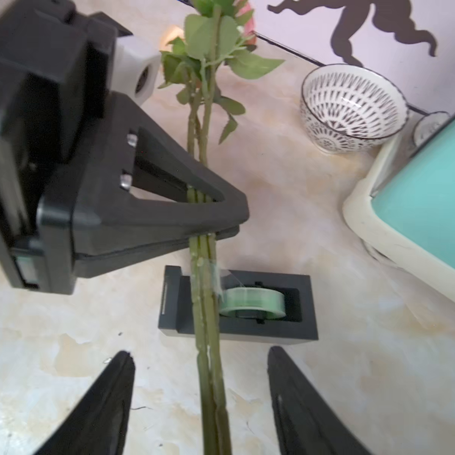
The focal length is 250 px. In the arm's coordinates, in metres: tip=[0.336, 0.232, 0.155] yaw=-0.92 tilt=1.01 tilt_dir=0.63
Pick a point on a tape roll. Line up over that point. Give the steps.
Tape roll: pixel (245, 302)
Spot straight below the gripper: (201, 364)
Error right in the picture ~ 0.032 m
Error up in the picture ~ 0.039 m
Picture right, in the arm's axes = (cos(yaw), sin(yaw)) = (cos(-0.92), sin(-0.92)) = (0.606, -0.796)
Picture up, in the arm's axes = (-sin(yaw), cos(yaw)) = (0.796, 0.606)
Move = error right * picture right + error up * picture up = 0.032 * (0.606, -0.796) + 0.039 * (0.796, 0.606) = (0.050, -0.002) m
Target = tip + move = (0.336, 0.232) + (0.050, -0.002) = (0.386, 0.230) m
Distance to move = sqrt(0.050**2 + (-0.002)**2) = 0.050 m
Lined up before moving (within 0.02 m)? 0.050 >= 0.02, so no
